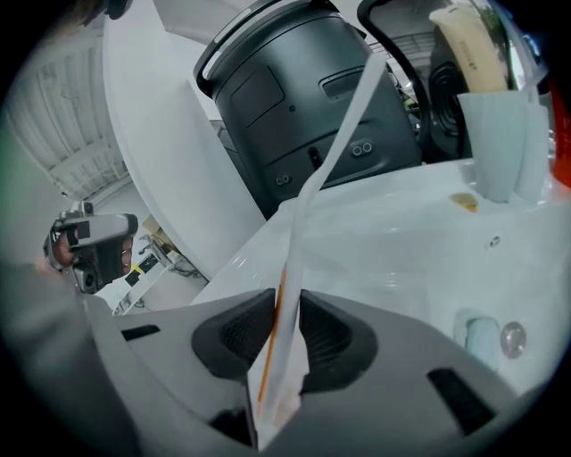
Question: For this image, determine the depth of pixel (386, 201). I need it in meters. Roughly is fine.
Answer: Approximately 0.15 meters.

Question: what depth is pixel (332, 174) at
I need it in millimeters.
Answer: Approximately 324 millimeters.

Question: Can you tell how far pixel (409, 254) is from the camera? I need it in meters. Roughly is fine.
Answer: Approximately 0.11 meters.

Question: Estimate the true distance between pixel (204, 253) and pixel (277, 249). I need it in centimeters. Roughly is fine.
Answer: Approximately 20 centimeters.

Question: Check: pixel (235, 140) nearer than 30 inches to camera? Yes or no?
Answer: Yes.

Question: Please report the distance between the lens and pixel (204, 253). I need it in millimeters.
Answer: Approximately 284 millimeters.

